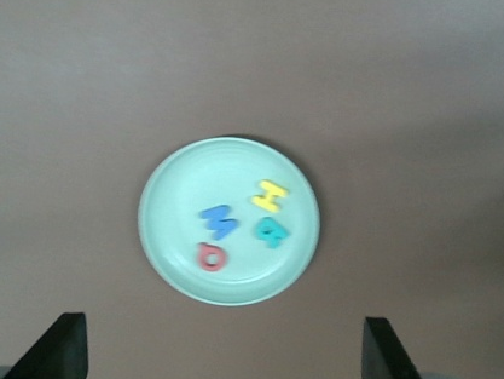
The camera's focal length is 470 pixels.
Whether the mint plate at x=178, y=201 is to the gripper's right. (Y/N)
N
